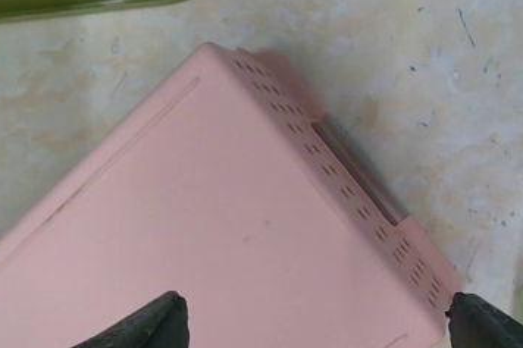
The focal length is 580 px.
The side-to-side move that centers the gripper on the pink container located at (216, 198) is 6 cm left.
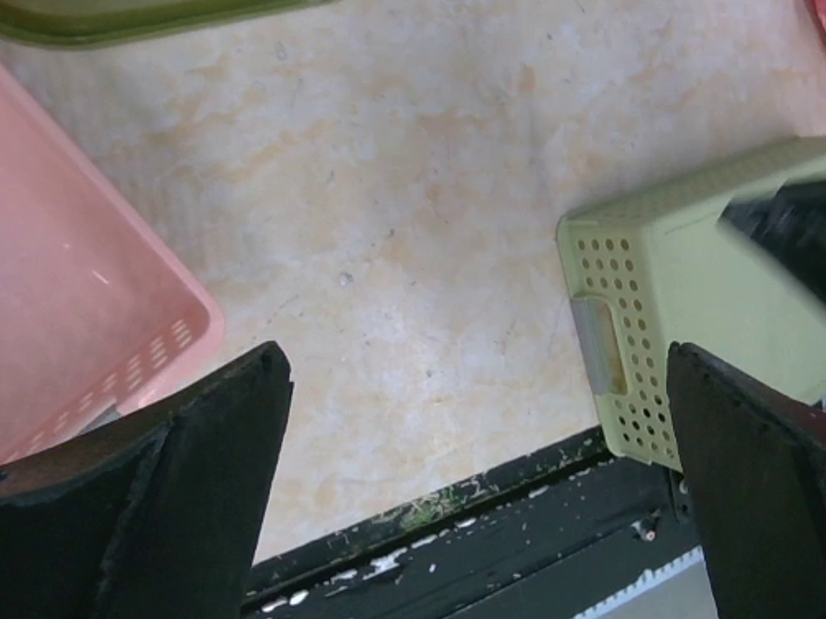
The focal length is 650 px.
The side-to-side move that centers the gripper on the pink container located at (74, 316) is 22 cm left.
